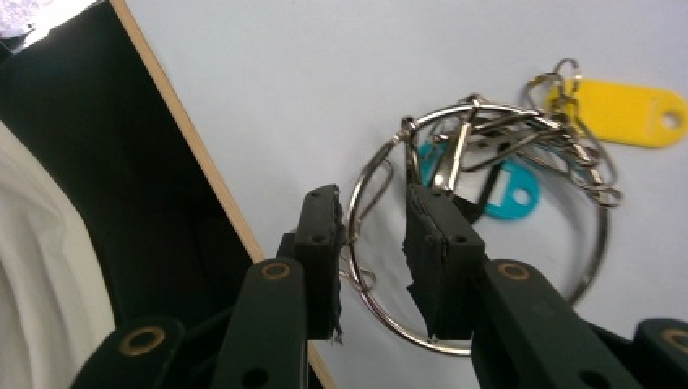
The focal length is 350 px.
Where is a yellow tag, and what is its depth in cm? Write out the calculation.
Pixel: (625, 114)
Endpoints: (628, 145), (635, 84)
Span in pixels = sqrt((635 - 628)^2 + (145 - 84)^2) = 61 px
Physical span: about 2.3 cm
Depth = focal length * physical span / span in pixels = 350 * 2.3 / 61 = 13.2 cm
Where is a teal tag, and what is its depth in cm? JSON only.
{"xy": [507, 195], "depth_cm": 13.1}
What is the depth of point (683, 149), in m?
0.126
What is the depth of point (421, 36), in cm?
15.1
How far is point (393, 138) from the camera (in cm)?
13.9
